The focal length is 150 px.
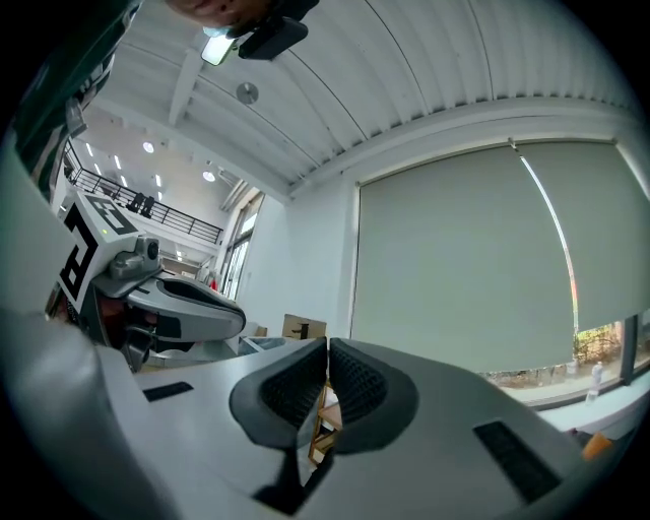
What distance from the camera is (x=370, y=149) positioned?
1561 mm

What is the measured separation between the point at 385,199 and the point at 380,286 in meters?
0.988

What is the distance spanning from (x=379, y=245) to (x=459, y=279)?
797 millimetres

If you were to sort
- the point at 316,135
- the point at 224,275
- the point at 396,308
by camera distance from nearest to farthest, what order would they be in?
the point at 396,308, the point at 316,135, the point at 224,275

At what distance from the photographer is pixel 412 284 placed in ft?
3.923

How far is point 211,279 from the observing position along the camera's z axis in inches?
180.03

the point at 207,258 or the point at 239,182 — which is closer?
the point at 239,182

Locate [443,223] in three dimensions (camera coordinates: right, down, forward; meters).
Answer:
(1.019, -0.315, 1.151)

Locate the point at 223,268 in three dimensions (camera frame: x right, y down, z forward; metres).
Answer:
(-4.106, 0.358, 5.393)

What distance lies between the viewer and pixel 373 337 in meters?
1.270

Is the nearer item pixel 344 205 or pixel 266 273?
pixel 344 205

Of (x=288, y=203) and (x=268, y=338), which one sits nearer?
(x=268, y=338)

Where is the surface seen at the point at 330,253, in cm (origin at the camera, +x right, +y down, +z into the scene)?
(3.0, -6.5, 161.5)

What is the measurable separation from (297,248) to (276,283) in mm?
587

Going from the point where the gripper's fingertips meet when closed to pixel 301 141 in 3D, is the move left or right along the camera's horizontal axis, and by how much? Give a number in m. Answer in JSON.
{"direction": "left", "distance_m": 0.348}

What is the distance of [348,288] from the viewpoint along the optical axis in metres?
1.500

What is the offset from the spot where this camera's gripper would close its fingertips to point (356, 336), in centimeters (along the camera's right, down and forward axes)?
(28.6, 68.4, 125.7)

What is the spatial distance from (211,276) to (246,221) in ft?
7.924

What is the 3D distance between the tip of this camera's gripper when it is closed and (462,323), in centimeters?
130.7

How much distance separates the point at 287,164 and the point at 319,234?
4.329 feet

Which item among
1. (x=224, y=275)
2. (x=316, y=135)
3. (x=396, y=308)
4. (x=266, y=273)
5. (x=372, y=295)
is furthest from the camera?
(x=224, y=275)

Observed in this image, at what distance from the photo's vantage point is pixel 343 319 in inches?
54.59

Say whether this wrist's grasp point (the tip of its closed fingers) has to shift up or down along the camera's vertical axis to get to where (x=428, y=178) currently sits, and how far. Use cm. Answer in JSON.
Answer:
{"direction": "up", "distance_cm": 91.5}

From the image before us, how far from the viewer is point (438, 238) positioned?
1154 mm

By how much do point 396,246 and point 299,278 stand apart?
3.767 ft

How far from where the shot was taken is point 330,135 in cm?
162.7

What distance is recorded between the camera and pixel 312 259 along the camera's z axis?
177.1 centimetres
